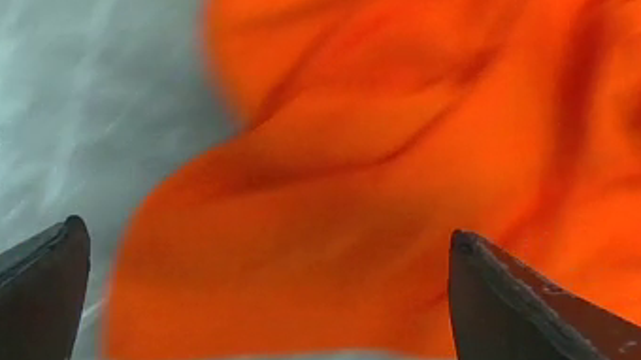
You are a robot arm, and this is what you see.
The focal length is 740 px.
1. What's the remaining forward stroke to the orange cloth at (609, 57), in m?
Close to 0.087 m.
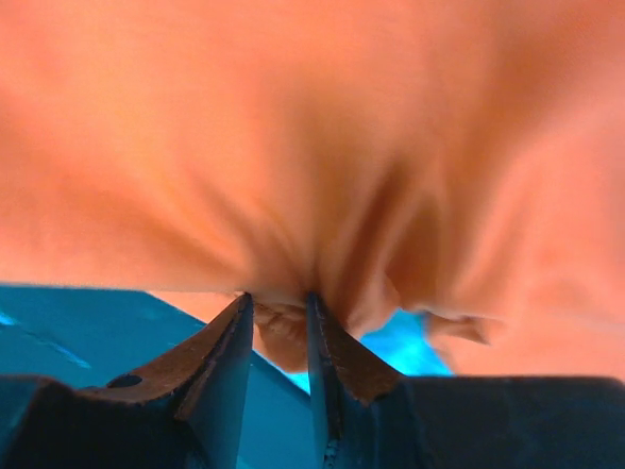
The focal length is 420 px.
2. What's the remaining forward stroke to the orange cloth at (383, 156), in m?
Close to 0.010 m.
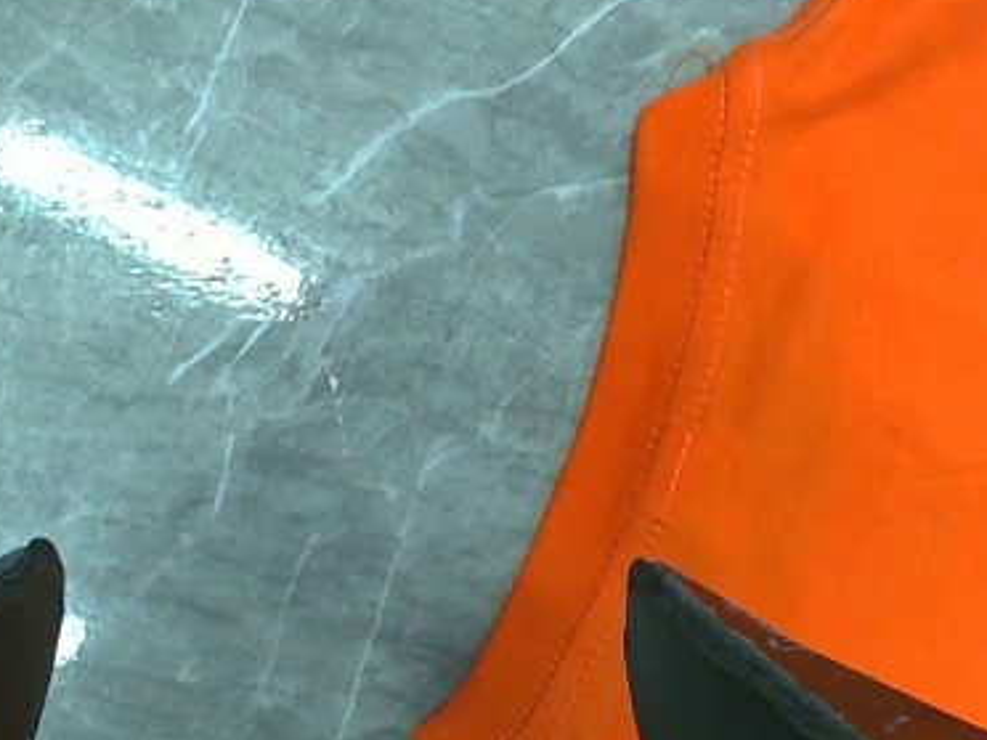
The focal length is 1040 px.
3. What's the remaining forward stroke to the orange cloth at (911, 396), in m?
Close to 0.109 m.
